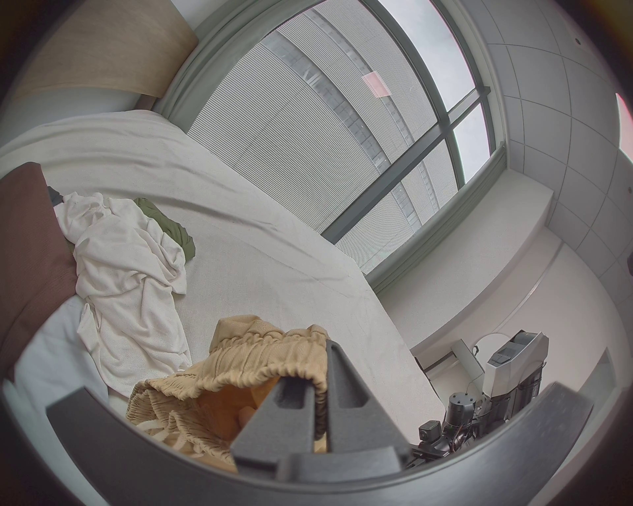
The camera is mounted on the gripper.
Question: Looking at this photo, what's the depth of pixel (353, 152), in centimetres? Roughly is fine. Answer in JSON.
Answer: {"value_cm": 117}

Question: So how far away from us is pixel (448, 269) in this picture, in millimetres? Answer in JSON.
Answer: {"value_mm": 1573}

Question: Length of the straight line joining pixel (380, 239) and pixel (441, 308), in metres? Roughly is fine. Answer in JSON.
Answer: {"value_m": 1.00}

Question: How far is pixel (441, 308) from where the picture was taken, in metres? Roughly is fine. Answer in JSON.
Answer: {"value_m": 1.48}

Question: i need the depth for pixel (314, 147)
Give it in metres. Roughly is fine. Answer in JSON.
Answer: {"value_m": 1.07}

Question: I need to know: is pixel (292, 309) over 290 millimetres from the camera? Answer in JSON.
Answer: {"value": true}

